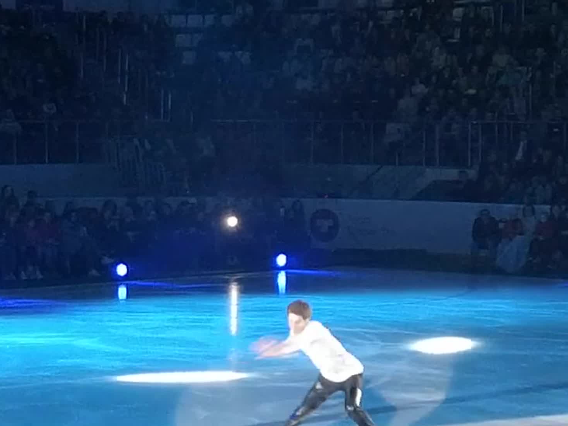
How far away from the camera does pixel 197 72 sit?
1577 inches

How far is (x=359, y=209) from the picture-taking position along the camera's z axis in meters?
34.4

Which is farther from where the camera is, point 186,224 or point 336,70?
point 336,70

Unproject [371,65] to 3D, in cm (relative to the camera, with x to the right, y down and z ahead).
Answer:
(185, -310, 3828)

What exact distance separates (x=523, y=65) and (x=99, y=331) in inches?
646

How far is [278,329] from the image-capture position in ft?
72.8

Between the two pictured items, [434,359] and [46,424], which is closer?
[46,424]

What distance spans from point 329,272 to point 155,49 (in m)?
11.3

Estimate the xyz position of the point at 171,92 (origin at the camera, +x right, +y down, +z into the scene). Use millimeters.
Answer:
(-2406, -2583, 39203)

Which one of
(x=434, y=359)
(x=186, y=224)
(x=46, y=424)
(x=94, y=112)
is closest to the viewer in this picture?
(x=46, y=424)

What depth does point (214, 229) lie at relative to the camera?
31.7 m

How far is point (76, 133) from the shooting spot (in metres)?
36.1

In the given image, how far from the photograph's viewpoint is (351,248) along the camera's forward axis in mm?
34452

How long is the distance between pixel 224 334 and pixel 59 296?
5992mm

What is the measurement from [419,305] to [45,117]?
13.0 metres

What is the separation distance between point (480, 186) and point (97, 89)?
9491mm

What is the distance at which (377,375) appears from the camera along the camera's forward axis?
1797 centimetres

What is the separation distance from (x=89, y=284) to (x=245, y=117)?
1035 centimetres

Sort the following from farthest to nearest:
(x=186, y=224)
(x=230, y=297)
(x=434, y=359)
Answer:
(x=186, y=224) > (x=230, y=297) > (x=434, y=359)

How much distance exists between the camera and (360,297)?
26137 millimetres

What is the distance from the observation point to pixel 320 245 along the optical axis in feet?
112

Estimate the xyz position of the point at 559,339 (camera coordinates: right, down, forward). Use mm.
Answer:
(3192, 1464, 20834)

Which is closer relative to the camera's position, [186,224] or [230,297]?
[230,297]
